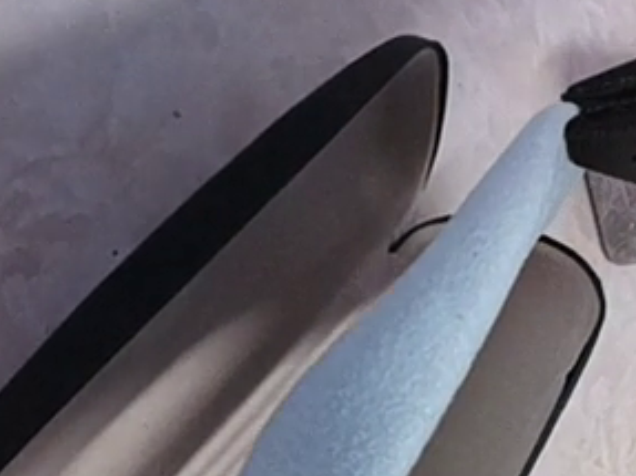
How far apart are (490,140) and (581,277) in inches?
2.88

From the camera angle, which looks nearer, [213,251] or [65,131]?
[213,251]

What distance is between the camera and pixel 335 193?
16.4 centimetres

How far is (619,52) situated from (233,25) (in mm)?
200

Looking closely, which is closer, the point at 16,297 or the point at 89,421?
the point at 89,421

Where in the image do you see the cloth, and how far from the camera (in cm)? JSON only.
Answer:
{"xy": [422, 366], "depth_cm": 10.1}

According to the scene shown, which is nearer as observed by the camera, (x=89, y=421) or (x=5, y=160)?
(x=89, y=421)

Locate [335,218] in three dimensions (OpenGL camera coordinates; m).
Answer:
(0.004, 0.004, -0.171)

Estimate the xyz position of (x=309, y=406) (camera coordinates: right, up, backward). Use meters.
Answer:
(-0.001, -0.021, -0.096)

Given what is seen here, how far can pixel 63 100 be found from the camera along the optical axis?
17.0cm

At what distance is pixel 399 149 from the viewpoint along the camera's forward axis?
0.611ft

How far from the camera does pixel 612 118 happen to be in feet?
0.499

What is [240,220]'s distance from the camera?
13.2cm

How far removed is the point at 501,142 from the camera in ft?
0.846

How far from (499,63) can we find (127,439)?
192 mm

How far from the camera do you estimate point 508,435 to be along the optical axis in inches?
6.59

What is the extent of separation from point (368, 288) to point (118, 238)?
0.066 meters

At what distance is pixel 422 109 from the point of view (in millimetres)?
188
